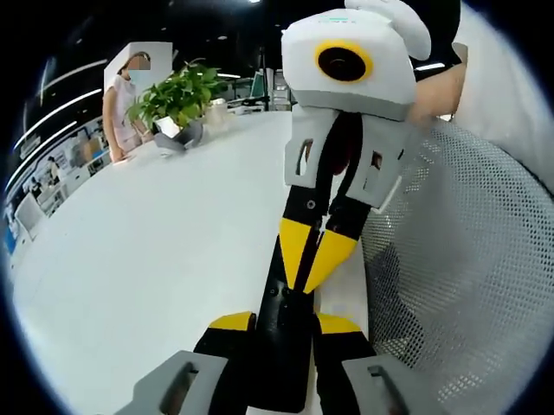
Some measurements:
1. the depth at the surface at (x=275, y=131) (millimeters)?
608mm from the camera.
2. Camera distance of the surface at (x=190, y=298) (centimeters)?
That's 13.5cm.
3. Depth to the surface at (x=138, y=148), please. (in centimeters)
72.0cm or so.
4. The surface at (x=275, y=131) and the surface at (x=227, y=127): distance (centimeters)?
18.9cm
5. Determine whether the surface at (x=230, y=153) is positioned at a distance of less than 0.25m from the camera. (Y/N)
N.
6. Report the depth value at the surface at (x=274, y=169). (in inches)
That's 13.1in.
